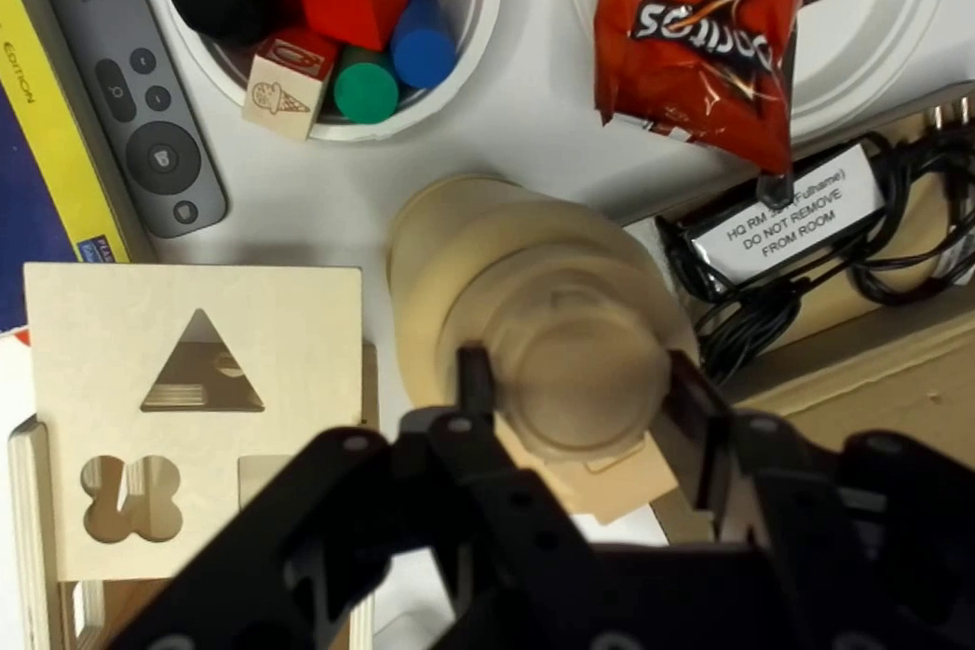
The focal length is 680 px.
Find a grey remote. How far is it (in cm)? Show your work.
Pixel: (184, 201)
Edge pixels: (99, 116), (180, 84)
Span in the image = sqrt((180 - 99)**2 + (116 - 84)**2) = 87 px
Real span ~ 4.6 cm
Distance from the camera = focal length * real span / span in the image = 680 * 4.6 / 87 = 36.0 cm
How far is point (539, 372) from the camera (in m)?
0.157
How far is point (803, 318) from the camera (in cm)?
44.0
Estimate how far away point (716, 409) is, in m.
0.135
